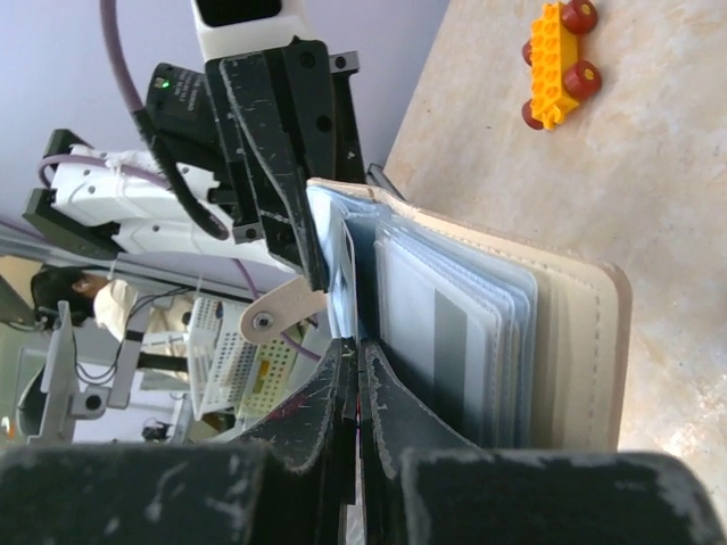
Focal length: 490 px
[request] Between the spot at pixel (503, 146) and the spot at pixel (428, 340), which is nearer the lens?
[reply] spot at pixel (428, 340)
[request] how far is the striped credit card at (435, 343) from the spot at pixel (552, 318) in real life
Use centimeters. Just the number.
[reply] 3.3
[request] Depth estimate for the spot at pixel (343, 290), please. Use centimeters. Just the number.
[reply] 17.3
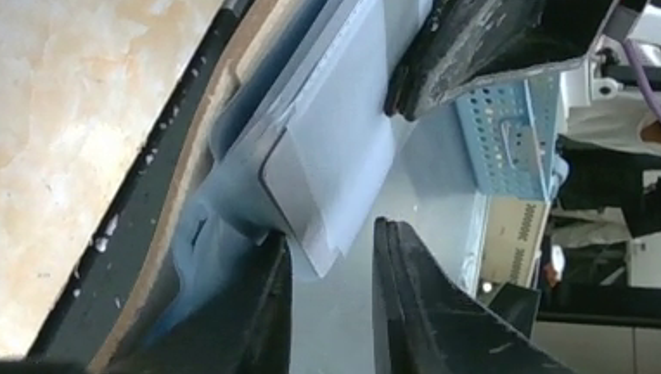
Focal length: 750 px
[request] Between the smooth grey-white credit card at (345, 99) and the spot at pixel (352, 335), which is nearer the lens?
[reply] smooth grey-white credit card at (345, 99)
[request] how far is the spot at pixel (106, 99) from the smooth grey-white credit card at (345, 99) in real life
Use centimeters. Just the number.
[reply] 19.9
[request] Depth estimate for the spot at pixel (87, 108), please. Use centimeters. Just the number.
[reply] 29.4
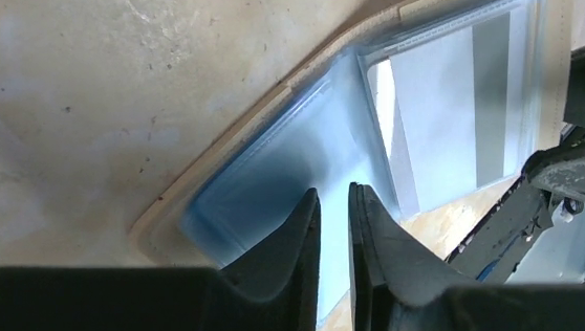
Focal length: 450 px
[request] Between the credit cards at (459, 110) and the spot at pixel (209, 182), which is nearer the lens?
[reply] spot at pixel (209, 182)
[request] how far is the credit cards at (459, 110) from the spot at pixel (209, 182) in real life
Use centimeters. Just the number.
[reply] 9.3
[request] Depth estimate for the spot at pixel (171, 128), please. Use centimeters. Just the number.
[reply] 11.3
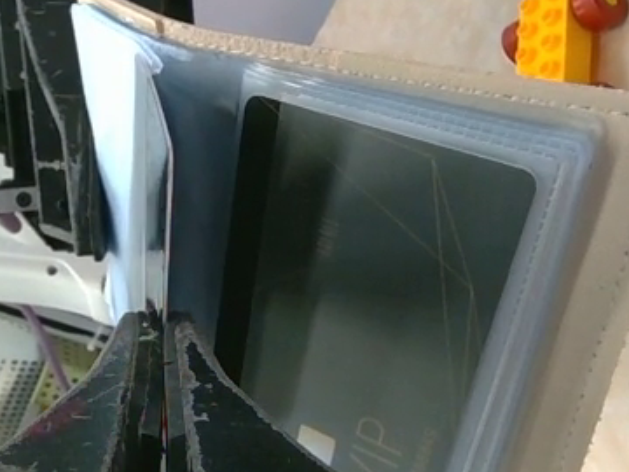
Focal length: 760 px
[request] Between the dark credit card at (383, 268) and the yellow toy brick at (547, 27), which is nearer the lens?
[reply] dark credit card
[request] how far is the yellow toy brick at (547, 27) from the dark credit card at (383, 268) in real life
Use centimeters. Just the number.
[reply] 31.5
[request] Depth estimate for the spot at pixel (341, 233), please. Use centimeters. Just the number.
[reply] 15.3
